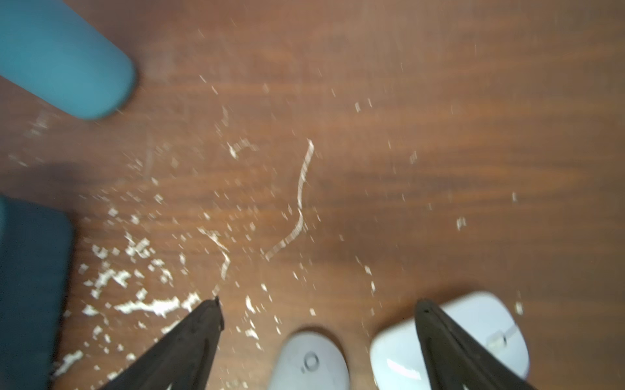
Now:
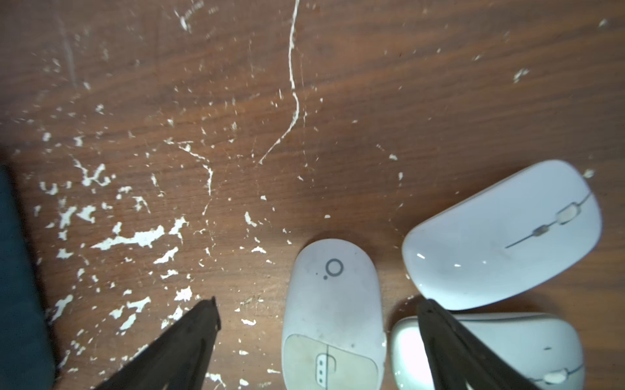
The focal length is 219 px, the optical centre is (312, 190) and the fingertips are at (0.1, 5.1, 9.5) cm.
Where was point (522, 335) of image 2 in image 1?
out of view
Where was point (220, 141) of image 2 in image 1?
[240, 236]
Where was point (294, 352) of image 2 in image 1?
out of view
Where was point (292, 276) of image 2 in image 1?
[276, 364]
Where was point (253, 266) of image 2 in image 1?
[245, 349]
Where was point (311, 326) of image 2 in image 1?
out of view
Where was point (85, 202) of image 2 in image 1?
[122, 268]
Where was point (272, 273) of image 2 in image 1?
[259, 359]
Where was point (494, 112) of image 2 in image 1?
[443, 248]
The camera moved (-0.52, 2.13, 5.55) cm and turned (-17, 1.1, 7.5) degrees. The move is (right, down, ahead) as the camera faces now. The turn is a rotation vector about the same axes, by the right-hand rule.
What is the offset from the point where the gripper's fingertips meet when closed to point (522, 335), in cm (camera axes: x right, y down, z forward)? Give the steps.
In image 1: out of view, so can't triangulate
Depth ≈ 12.6 cm
Right of the camera ≈ 12.1 cm
Down from the camera ≈ 7.8 cm
From the fingertips = (right, down, depth) − fingertips = (12.1, 7.8, 12.6) − (0.1, 5.1, 9.5) = (12.0, 2.7, 3.1) cm
Would closing now pinch that exact spot? no
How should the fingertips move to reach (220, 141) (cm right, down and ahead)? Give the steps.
In image 1: (240, 236)
Lens distortion: small, but non-square pixels can throw off triangulation
Depth ≈ 16.2 cm
Right of the camera ≈ -6.8 cm
Down from the camera ≈ -3.4 cm
From the fingertips = (right, down, depth) − fingertips = (-6.8, -3.4, 16.2) − (0.1, 5.1, 9.5) = (-6.9, -8.5, 6.7) cm
Would closing now pinch that exact spot? no
